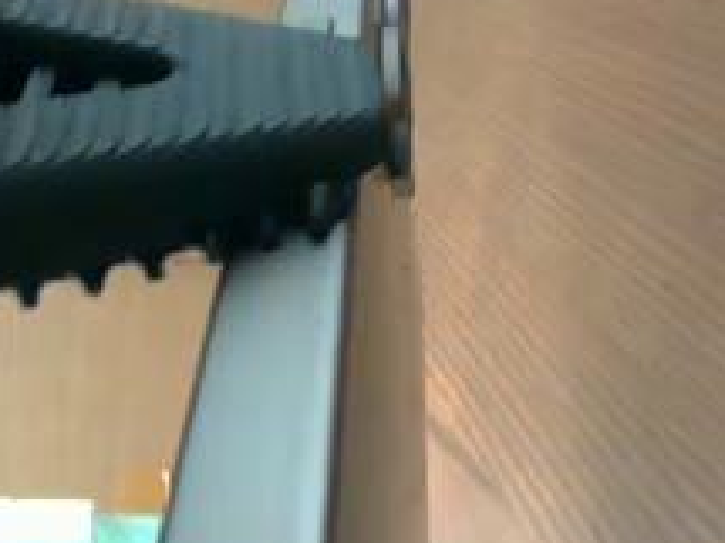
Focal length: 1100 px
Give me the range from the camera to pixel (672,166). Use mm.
Its depth is about 287 millimeters.
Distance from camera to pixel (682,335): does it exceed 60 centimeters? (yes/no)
no
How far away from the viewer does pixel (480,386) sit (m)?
Close to 0.392 meters.
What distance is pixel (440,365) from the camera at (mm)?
The camera is 433 millimeters from pixel (440,365).
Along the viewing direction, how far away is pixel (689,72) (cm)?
Maybe 28.4 centimeters.
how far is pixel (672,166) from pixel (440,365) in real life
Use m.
About 0.166 meters, straight-line.
